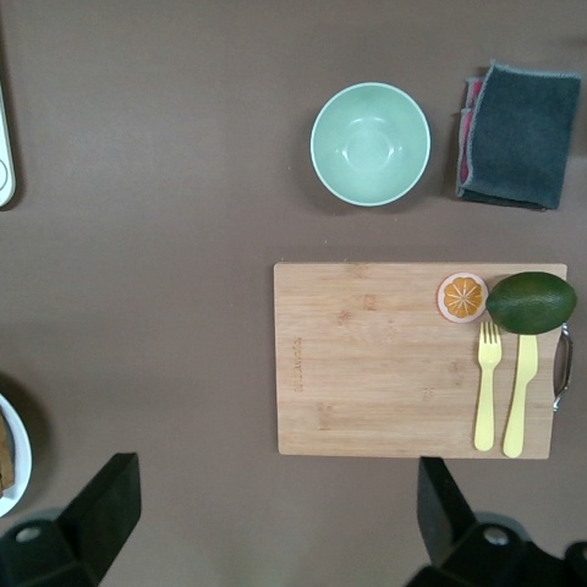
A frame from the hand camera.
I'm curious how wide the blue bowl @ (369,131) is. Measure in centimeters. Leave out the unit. 12.1
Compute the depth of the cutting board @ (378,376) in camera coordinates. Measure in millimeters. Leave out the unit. 566
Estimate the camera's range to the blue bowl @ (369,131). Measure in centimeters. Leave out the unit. 51.6
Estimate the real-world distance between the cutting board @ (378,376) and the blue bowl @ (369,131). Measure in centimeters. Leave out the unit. 28.0
